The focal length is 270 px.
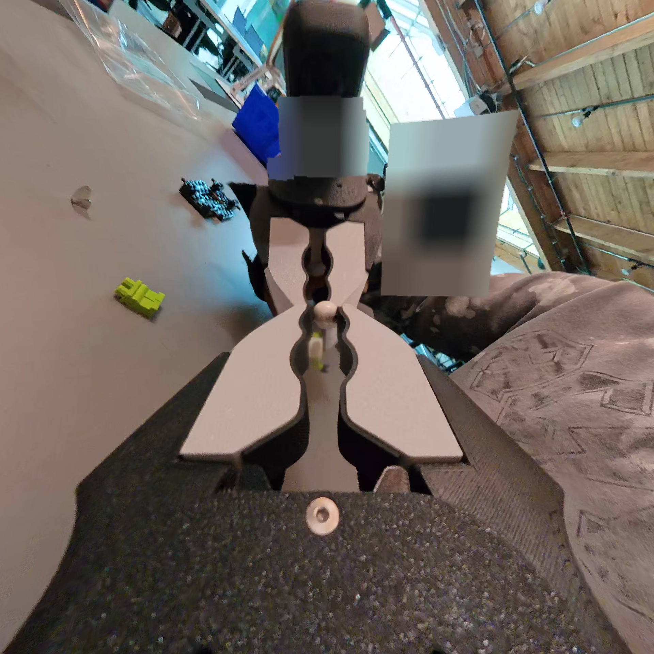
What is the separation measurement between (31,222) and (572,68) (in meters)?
4.54

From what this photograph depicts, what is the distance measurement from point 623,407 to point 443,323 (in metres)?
0.20

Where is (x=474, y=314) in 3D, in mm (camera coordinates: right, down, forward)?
(202, -17, 376)

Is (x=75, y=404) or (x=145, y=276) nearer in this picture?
(x=75, y=404)

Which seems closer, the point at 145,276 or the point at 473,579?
the point at 473,579

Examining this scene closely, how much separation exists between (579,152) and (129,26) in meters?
5.42

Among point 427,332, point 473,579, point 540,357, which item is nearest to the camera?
point 473,579

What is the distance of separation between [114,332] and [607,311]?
0.41 metres

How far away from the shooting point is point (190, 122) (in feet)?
1.32

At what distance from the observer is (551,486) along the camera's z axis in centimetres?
19.3

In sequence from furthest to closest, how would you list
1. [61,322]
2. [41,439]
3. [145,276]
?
[145,276]
[61,322]
[41,439]

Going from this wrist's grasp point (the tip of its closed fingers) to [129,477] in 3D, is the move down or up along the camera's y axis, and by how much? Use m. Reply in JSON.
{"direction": "down", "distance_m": 0.041}

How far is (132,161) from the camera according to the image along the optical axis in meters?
0.23

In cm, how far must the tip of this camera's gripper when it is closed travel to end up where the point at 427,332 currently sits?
31.4

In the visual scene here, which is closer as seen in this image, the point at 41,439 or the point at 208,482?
the point at 208,482

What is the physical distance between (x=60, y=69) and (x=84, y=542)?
36.1cm

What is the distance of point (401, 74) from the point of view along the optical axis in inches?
192.77

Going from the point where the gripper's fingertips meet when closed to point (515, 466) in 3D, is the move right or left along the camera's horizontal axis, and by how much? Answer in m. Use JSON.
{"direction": "right", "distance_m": 0.044}

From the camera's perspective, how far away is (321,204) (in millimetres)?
189

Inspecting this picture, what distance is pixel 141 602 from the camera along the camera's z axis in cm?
3.9

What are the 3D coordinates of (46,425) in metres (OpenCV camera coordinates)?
(-0.101, 0.036, 0.098)

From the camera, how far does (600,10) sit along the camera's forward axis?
8.336ft

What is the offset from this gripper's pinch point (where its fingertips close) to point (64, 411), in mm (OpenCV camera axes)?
(-99, 41, -39)

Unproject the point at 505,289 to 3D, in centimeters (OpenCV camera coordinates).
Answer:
(23.6, -5.0, 36.2)

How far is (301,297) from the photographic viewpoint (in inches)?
6.38

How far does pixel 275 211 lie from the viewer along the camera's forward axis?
0.621 feet
